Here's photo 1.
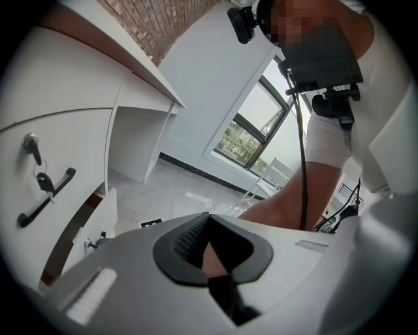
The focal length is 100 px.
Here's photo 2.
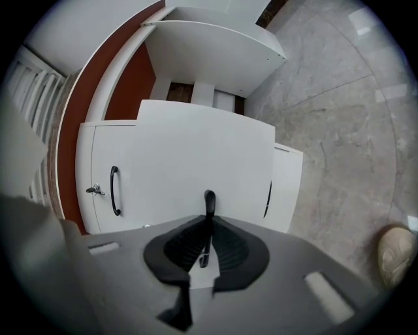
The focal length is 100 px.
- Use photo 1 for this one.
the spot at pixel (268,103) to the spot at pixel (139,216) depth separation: 0.940 metres
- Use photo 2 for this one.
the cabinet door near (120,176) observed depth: 0.176 metres
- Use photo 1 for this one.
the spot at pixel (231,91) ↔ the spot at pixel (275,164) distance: 1.089 metres
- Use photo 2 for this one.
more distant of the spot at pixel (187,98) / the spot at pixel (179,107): The spot at pixel (187,98)
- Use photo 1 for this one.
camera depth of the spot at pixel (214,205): 1.142 metres
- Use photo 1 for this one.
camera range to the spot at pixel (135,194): 0.683 metres
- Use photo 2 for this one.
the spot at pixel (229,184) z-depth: 0.116 metres
